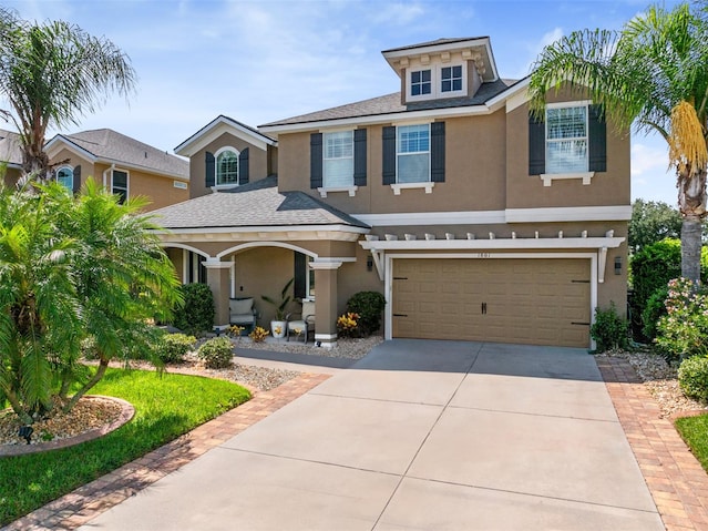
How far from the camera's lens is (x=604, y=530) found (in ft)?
13.3

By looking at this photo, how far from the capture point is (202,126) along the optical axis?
16.5 m

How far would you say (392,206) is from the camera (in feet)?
42.8

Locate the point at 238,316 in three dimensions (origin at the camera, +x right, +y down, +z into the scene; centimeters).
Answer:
(-325, 144, 1359)

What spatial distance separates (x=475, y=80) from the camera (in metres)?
13.4

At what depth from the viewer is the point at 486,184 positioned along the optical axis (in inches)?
481

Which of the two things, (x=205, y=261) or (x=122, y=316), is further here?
(x=205, y=261)

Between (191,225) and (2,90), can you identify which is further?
(191,225)

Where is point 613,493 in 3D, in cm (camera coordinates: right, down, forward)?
(251, 221, 466)

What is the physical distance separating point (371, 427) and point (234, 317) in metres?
7.95

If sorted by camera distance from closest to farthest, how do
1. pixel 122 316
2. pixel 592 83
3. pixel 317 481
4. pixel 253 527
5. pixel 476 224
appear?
pixel 253 527 < pixel 317 481 < pixel 122 316 < pixel 592 83 < pixel 476 224

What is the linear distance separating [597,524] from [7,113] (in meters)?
12.5

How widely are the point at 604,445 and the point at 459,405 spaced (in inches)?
82.0

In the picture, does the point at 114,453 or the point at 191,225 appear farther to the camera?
the point at 191,225

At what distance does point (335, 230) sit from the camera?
11.5m

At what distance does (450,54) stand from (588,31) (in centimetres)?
421

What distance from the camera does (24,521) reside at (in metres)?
4.19

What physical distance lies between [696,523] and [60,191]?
7.91m

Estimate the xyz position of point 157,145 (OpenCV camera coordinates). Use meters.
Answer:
(-9.77, -5.96, 24.04)

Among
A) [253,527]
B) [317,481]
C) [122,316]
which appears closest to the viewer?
[253,527]

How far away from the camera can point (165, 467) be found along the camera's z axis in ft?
17.4

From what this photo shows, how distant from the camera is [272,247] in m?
14.2

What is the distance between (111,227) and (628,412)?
25.0 ft
